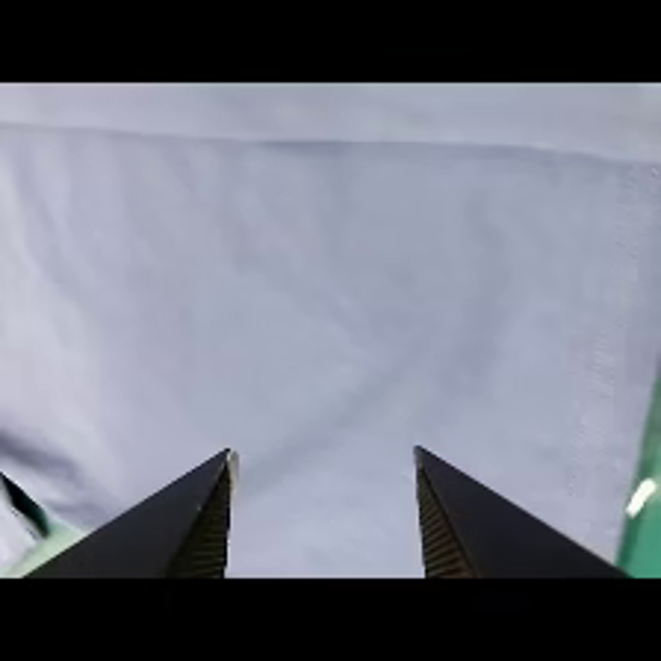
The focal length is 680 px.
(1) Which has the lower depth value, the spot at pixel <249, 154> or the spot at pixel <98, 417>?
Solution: spot at pixel <249, 154>
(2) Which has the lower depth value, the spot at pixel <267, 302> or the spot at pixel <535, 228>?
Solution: spot at pixel <535, 228>
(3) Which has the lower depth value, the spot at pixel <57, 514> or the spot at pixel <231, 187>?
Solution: spot at pixel <231, 187>
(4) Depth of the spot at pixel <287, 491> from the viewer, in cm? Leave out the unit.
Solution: 34.8
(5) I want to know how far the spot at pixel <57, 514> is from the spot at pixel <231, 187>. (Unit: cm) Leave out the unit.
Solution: 29.4
